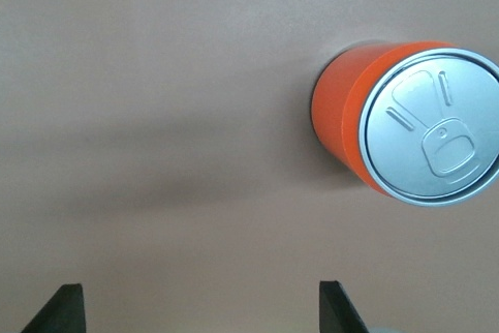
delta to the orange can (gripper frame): 8in right; 2in up; 10in forward
